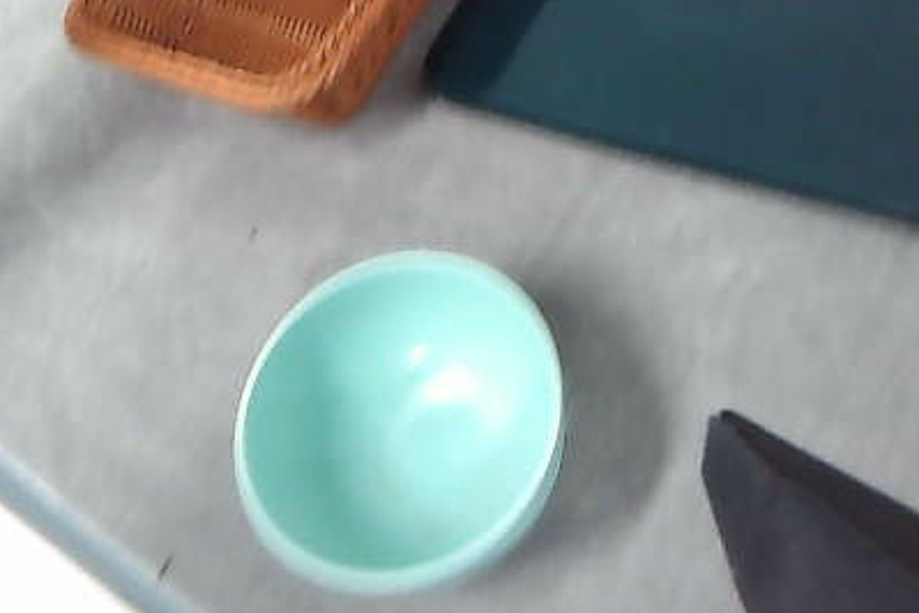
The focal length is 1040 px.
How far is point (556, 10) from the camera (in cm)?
48.7
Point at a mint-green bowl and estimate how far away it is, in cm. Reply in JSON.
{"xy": [399, 436], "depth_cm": 40.3}
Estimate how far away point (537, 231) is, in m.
0.435
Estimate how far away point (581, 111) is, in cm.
45.0
